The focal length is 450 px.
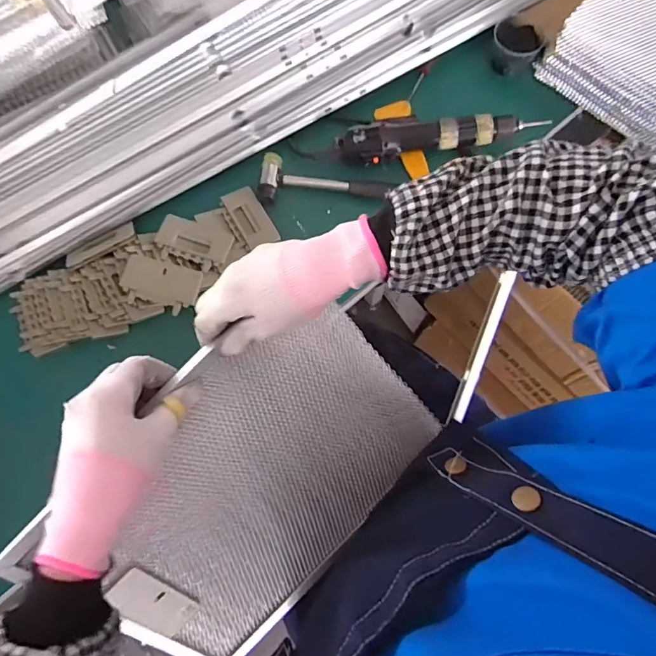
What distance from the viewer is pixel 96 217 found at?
0.559 meters

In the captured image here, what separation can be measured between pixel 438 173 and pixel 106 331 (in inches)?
15.98

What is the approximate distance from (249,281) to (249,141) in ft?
1.010

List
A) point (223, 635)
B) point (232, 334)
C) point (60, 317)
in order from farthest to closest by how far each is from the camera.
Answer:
point (60, 317) → point (223, 635) → point (232, 334)

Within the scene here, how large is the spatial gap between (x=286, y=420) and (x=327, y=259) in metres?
0.180

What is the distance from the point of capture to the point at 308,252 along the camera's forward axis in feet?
1.083

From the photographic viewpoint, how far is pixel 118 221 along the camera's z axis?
55.2cm

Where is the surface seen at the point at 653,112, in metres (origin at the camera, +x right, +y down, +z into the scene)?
(0.384, -0.254, 0.524)

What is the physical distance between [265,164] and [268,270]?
0.285 m

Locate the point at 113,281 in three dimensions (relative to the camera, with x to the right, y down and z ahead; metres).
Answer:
(-0.250, -0.054, 0.523)

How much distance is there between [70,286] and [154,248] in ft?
0.349

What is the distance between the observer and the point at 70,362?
22.70 inches

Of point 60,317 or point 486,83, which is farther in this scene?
point 486,83

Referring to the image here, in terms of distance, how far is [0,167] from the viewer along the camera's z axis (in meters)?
0.517

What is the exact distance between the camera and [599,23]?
1.742 ft

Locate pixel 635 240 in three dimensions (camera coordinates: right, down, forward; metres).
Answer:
(0.192, -0.054, 0.278)

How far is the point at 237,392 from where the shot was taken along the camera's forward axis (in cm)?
40.2

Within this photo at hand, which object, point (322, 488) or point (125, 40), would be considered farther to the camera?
point (125, 40)

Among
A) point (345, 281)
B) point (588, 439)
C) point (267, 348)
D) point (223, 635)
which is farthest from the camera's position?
point (223, 635)

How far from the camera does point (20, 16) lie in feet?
0.895

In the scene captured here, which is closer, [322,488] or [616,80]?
[322,488]

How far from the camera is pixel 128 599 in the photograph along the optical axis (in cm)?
39.1

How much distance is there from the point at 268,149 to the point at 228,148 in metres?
0.049
